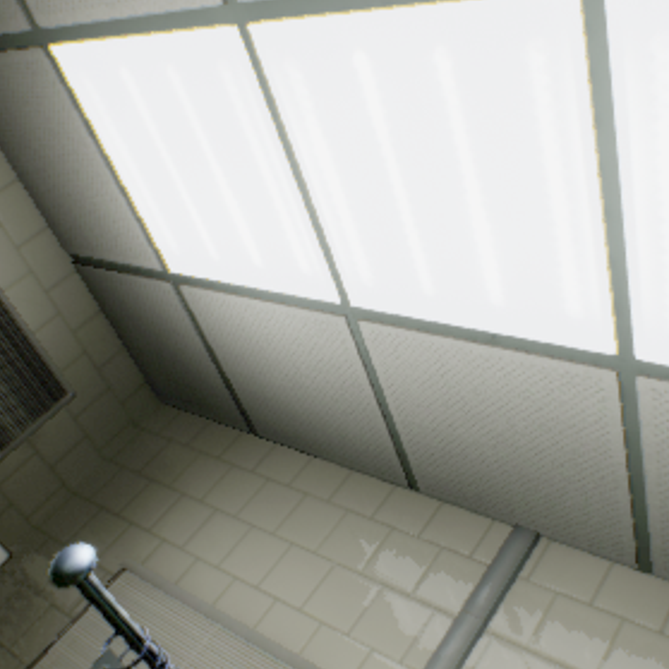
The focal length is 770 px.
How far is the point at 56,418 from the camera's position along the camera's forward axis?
3946 millimetres

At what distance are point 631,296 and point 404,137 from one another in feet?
2.35

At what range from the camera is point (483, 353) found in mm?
2403

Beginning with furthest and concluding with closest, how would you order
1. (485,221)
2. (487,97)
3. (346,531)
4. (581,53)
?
(346,531)
(485,221)
(487,97)
(581,53)

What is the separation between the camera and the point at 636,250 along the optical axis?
5.98ft

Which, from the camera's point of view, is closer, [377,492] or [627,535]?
[627,535]

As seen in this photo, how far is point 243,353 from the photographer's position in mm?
3401

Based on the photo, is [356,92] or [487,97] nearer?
[487,97]

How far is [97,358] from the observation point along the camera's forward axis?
407 centimetres

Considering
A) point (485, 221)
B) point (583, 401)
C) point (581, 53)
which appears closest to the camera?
point (581, 53)

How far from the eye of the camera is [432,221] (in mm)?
2183

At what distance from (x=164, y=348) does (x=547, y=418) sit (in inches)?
84.1

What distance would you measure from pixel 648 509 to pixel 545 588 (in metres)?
0.55

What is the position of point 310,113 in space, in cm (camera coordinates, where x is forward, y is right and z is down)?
(222, -6, -61)

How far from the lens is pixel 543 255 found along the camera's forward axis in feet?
6.59

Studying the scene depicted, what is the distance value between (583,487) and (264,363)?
1456 millimetres

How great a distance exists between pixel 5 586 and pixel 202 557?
103cm

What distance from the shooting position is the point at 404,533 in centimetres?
312

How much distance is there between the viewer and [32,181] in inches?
141

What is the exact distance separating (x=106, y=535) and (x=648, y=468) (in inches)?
101

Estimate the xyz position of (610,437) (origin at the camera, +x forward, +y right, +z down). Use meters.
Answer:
(2.28, 0.84, 0.32)

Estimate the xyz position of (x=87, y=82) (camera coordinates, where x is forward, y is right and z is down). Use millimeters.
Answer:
(2808, -850, -859)

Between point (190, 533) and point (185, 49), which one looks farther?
point (190, 533)
